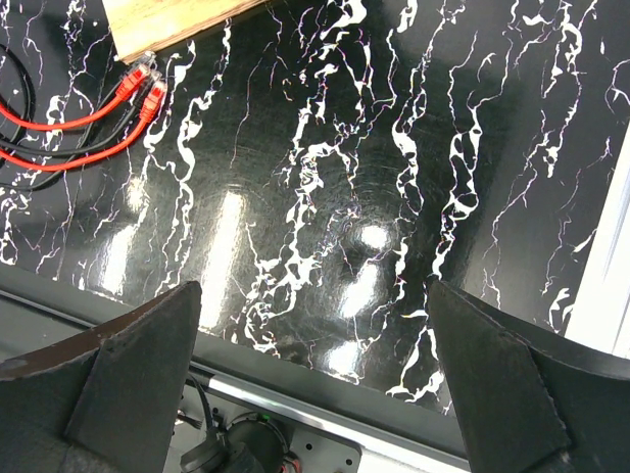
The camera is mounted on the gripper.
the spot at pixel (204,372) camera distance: 418mm
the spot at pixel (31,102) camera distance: 460mm
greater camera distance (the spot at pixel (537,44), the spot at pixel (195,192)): The spot at pixel (195,192)
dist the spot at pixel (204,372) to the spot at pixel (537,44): 447mm
